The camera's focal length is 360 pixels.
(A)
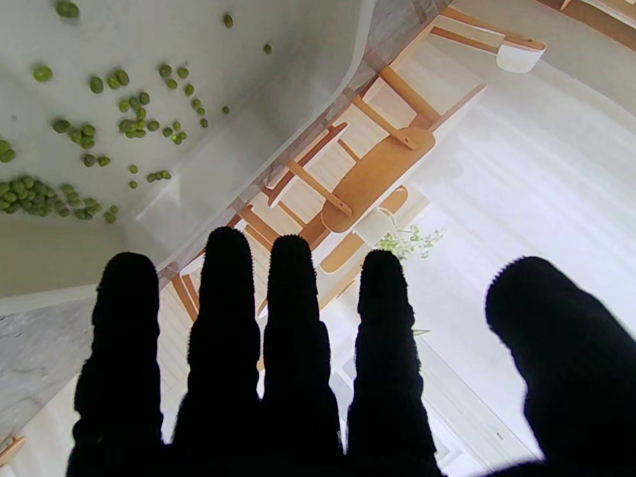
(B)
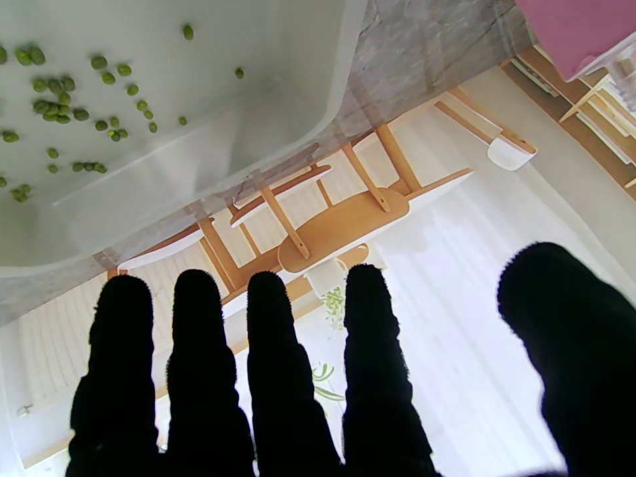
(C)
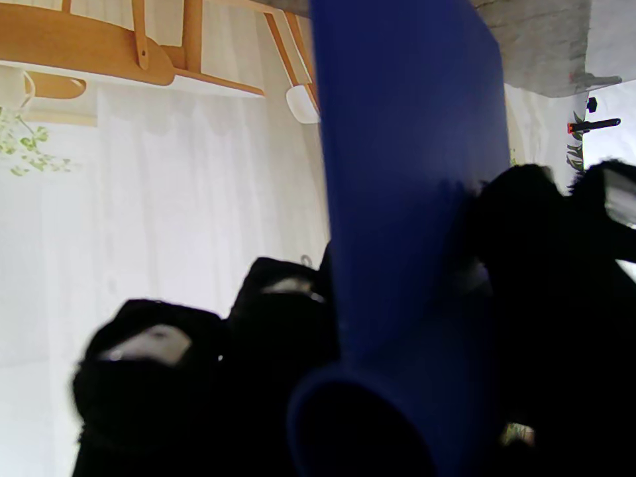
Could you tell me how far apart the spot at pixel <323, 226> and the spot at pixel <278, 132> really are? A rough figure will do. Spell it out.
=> Eleven centimetres
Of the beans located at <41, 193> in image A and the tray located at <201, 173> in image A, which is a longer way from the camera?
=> The tray
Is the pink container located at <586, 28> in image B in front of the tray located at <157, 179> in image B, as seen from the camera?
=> Yep
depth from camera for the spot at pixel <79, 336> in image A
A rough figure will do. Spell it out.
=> Forty centimetres
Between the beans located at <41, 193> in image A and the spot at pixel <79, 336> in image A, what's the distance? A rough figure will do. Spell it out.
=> Thirty centimetres
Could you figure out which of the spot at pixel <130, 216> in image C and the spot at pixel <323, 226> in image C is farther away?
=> The spot at pixel <323, 226> in image C
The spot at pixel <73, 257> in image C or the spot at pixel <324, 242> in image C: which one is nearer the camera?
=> The spot at pixel <73, 257> in image C
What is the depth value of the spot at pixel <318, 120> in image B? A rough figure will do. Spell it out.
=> Twenty-four centimetres
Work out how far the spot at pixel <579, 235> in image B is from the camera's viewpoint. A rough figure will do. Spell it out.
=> Forty-three centimetres
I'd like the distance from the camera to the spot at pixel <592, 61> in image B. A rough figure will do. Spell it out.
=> Seventeen centimetres
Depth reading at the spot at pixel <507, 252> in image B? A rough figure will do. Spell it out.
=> Forty-three centimetres
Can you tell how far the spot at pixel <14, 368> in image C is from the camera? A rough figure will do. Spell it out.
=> Twenty-three centimetres
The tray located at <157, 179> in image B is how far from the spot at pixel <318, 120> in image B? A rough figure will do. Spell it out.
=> Eleven centimetres
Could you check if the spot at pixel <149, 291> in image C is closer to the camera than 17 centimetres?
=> Nope
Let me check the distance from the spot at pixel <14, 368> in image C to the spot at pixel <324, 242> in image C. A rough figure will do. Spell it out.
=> Twenty-seven centimetres
